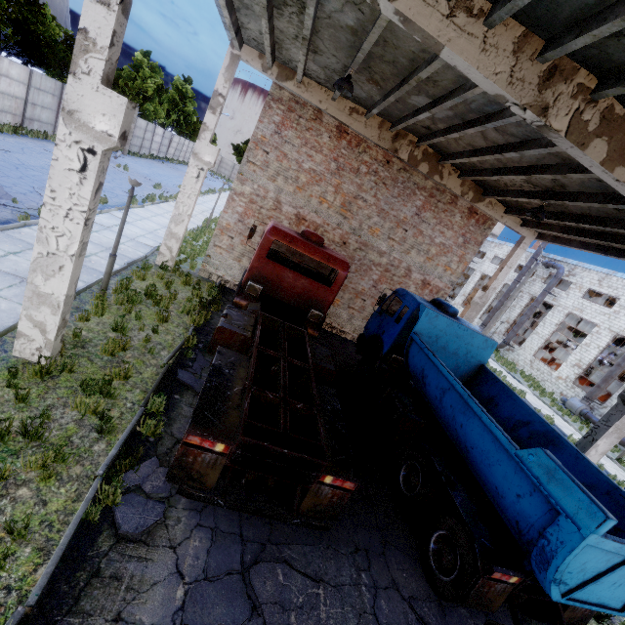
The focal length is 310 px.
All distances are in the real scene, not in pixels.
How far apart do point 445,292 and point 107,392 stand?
44.5ft

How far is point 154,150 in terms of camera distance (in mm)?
40281

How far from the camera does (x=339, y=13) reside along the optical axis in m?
6.20

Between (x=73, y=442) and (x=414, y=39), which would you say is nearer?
(x=73, y=442)

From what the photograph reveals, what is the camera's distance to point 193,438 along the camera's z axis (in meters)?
4.32

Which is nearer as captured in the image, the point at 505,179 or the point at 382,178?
the point at 505,179

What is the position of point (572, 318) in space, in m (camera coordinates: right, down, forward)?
(38.15, 0.93, 45.81)

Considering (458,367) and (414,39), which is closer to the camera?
(414,39)

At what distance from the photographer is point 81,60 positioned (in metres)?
4.21

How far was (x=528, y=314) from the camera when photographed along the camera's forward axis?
3128 centimetres

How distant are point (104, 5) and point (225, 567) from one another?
7.65 m

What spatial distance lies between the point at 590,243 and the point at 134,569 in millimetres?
14991

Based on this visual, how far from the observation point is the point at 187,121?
48.3 meters

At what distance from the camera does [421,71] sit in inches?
252

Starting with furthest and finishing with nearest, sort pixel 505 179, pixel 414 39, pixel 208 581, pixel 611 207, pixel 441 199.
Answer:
pixel 441 199, pixel 505 179, pixel 611 207, pixel 414 39, pixel 208 581

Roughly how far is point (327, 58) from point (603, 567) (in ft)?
38.1

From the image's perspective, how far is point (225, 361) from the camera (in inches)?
240

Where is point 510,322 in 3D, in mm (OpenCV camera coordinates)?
(21674, 1124, 34250)

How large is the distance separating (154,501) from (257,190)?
35.0 ft

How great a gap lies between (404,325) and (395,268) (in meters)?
4.94

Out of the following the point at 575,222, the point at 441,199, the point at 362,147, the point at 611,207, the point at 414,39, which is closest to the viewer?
the point at 414,39

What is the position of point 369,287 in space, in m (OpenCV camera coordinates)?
(2.59, -1.13, 14.16)

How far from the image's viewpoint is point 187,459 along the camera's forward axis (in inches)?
174
